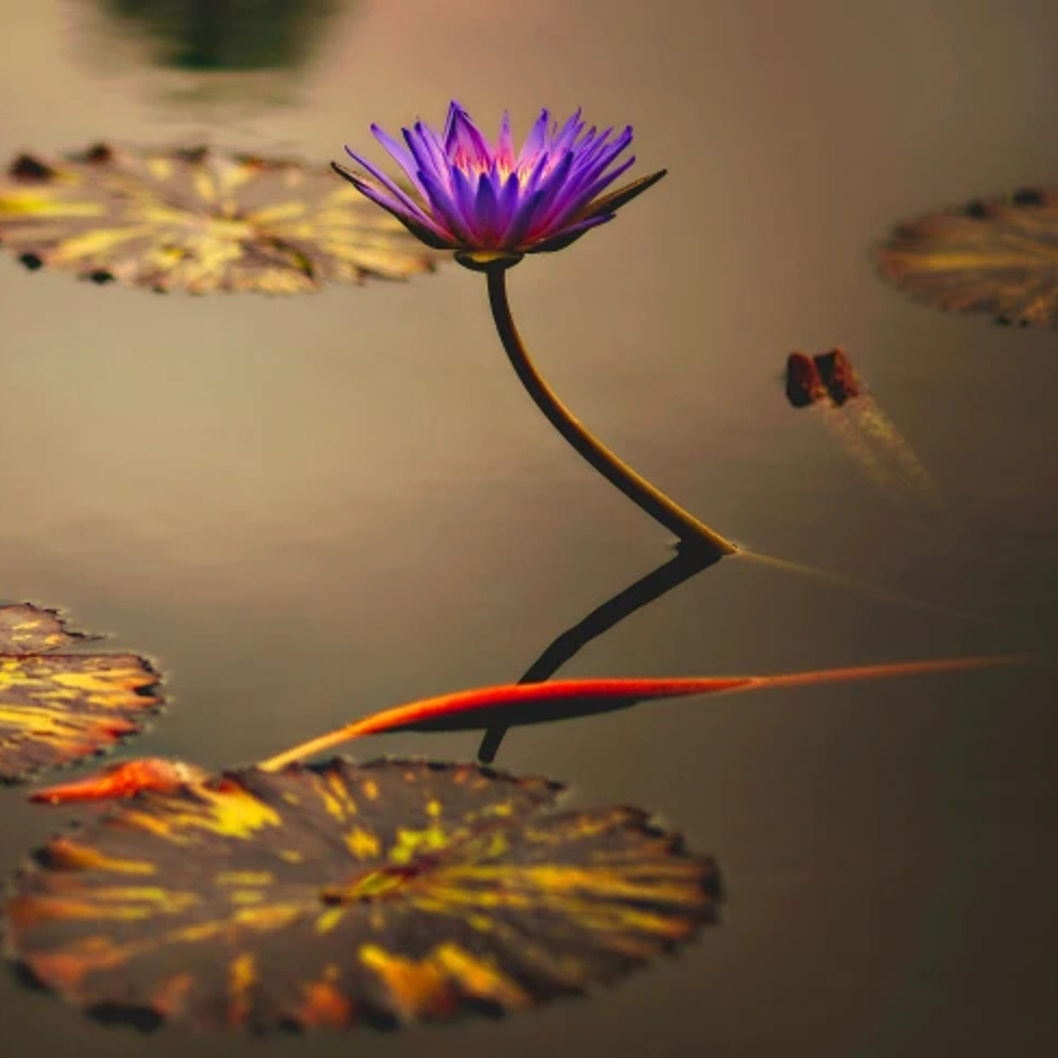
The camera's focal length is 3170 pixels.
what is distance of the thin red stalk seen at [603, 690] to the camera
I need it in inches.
48.2 in
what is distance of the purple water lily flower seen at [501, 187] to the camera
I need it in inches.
49.5 in
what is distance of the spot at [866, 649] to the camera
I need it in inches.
50.0 in
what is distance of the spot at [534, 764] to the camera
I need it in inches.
46.1 in
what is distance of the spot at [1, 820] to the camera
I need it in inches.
44.3 in
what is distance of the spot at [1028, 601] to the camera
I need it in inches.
51.4 in
